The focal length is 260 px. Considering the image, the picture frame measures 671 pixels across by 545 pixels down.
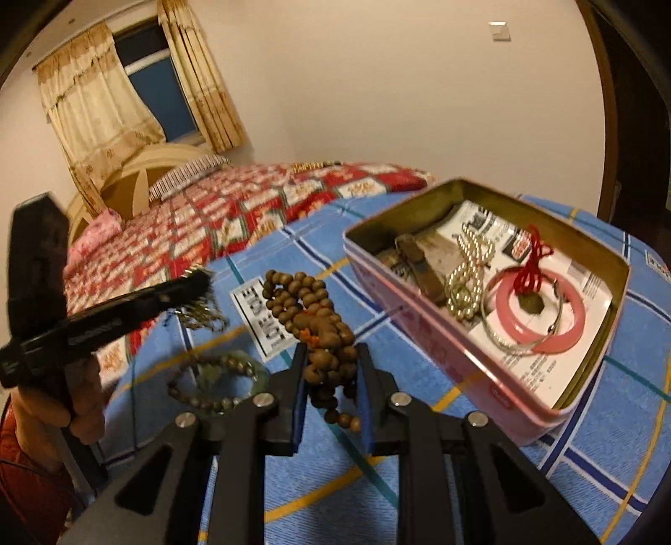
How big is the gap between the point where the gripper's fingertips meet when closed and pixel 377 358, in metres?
0.047

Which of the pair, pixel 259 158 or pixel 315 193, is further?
pixel 259 158

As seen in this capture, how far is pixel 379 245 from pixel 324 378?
158 millimetres

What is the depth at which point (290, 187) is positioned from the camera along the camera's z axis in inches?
18.19

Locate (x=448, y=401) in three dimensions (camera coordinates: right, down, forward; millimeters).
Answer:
(69, 66, 125)

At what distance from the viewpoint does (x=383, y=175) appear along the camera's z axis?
462mm

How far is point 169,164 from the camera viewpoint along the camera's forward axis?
5.033ft

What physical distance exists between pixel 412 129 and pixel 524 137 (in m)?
0.627

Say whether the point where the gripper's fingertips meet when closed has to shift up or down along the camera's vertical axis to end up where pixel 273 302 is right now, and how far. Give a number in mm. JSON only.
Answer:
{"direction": "up", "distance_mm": 28}

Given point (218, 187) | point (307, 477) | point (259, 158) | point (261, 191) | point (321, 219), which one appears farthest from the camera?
point (259, 158)

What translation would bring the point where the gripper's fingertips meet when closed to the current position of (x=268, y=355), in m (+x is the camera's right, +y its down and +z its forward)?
(-0.047, 0.016, 0.060)

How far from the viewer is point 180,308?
170 millimetres

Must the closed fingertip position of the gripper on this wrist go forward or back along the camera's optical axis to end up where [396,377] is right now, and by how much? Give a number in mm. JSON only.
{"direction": "forward", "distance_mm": 19}

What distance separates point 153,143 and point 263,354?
2178mm

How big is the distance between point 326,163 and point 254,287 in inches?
20.42

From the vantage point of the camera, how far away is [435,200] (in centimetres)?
22.8

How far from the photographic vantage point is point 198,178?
148.3 cm

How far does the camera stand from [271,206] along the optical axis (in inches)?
17.07

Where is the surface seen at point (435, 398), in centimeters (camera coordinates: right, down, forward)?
(6.2, 6.5, 12.9)

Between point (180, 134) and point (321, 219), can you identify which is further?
point (180, 134)

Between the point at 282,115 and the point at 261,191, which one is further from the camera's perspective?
the point at 282,115

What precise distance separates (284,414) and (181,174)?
6.175 ft

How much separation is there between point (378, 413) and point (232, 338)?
0.562ft

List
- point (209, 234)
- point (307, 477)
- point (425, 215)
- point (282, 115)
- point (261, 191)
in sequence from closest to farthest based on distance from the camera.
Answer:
point (307, 477) → point (425, 215) → point (209, 234) → point (261, 191) → point (282, 115)

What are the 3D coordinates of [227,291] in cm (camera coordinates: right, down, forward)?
(-10.3, 0.5, 25.1)

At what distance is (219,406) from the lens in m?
0.152

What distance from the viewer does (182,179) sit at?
143.4 centimetres
